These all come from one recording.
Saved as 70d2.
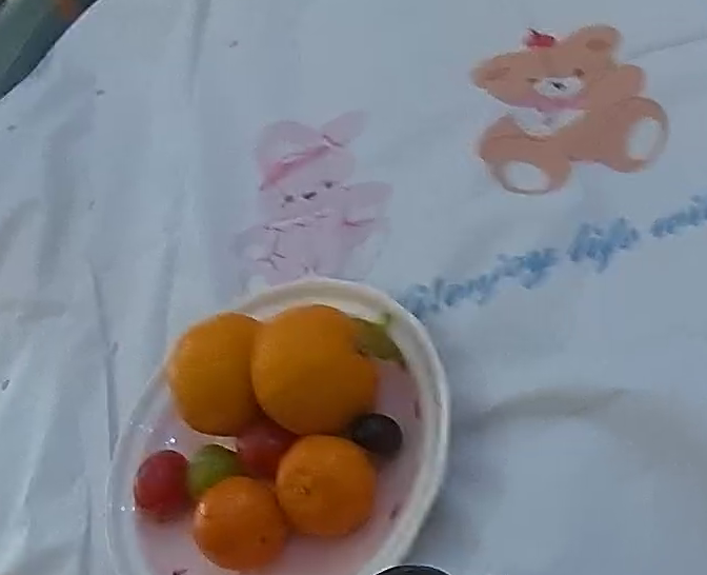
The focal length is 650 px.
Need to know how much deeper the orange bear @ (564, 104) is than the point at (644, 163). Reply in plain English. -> Just about 4.8 cm.
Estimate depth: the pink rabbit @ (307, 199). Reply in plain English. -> It's about 41.7 cm away.
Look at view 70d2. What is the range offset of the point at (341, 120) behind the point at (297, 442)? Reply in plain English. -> Around 15.6 cm deeper.
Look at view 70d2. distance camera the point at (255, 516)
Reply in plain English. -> The depth is 27.3 cm.
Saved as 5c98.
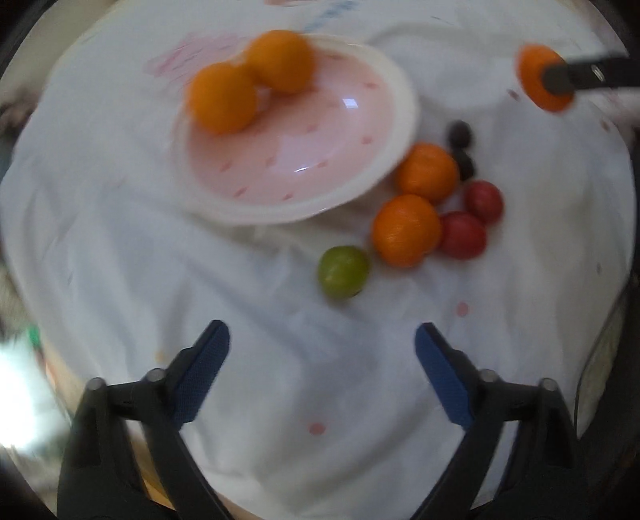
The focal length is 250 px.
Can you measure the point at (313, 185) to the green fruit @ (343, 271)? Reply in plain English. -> Straight line: 6.4 cm.
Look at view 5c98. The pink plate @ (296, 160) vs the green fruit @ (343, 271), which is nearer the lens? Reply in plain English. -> The green fruit, I think.
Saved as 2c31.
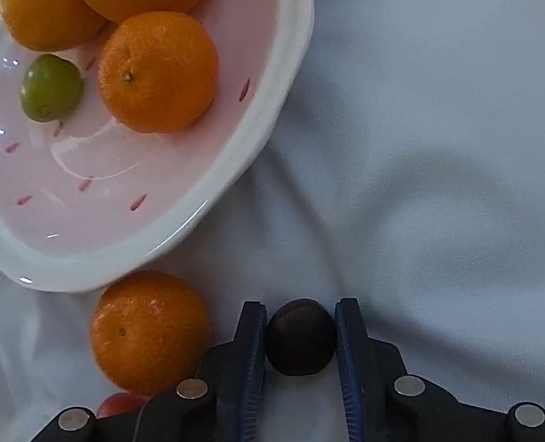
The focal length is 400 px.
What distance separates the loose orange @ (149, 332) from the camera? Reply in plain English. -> Looks like 11.6 cm.
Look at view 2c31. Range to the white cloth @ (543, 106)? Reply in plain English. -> Close to 9.0 cm.
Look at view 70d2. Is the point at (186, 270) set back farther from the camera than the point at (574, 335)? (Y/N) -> Y
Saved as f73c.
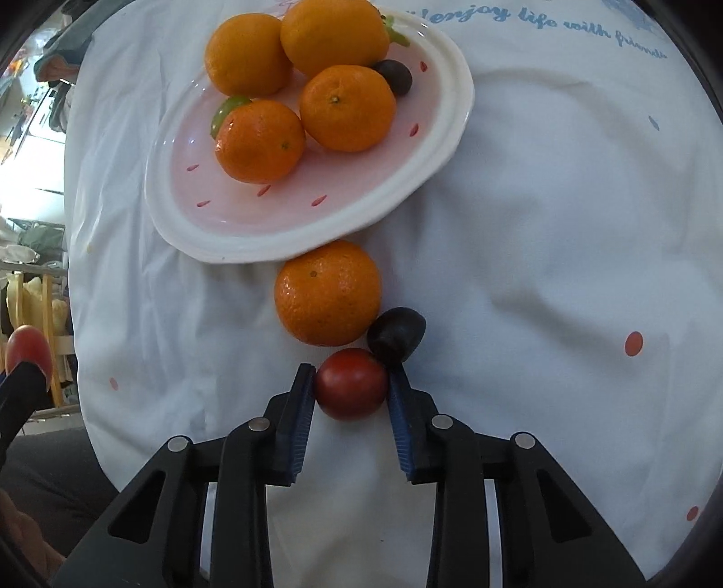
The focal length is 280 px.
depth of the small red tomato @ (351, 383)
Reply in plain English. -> I'd say 10.2 cm.
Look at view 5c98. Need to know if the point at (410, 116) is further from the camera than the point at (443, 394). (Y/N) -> Y
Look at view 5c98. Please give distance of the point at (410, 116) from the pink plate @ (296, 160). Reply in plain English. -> 8.9 cm
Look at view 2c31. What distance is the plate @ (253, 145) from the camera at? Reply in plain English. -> About 10.9 cm.
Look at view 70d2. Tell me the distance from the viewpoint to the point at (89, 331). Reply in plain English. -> 45.2 cm or so.
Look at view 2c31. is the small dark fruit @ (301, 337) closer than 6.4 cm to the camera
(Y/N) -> N
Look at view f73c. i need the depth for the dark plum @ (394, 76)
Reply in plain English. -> Roughly 10.5 cm from the viewpoint.
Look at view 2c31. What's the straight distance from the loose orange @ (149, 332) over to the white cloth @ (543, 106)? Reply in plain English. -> Roughly 13.5 cm.
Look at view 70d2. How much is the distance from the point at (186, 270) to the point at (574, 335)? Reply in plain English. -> I'd say 26.8 cm.
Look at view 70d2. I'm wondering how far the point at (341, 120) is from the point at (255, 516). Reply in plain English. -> Approximately 27.7 cm.
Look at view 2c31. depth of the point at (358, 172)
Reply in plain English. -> 11.1 cm or so.
